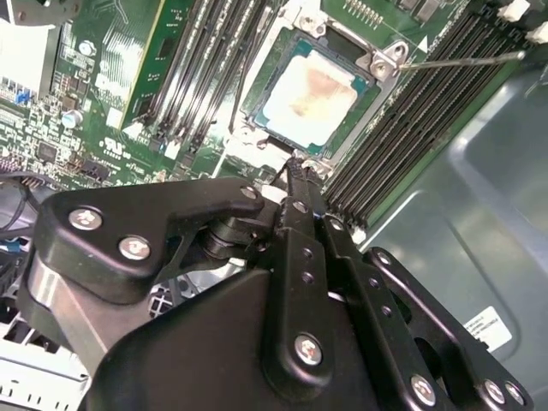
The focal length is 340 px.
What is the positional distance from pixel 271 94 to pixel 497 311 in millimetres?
150

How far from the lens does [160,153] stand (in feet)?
0.720

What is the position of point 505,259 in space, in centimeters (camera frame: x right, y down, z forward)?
(10.3, 2.5, 14.8)

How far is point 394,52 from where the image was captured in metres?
0.181

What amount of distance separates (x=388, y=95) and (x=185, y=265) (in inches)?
6.09

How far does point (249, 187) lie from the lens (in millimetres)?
118

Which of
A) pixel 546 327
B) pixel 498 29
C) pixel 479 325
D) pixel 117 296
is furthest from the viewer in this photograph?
pixel 498 29

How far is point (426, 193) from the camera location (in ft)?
0.702

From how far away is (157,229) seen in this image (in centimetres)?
7.7

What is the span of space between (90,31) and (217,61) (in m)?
0.069

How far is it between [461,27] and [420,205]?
0.331ft

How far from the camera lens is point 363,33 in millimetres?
177

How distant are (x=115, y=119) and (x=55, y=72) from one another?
3.9cm

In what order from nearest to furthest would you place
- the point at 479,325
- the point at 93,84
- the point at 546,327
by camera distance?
the point at 546,327 → the point at 479,325 → the point at 93,84

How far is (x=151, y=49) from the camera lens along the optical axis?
0.157m

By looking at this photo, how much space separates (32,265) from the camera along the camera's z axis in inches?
2.77

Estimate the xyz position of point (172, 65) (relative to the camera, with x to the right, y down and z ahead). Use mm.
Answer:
(-54, -76, 184)

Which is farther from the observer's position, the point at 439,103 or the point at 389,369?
the point at 439,103

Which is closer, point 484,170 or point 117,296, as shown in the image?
point 117,296

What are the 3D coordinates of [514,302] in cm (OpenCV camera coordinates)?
(9.9, 4.0, 13.7)

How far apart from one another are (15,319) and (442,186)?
0.941 ft

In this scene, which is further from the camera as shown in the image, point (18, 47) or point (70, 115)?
point (70, 115)

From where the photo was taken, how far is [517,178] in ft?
0.532
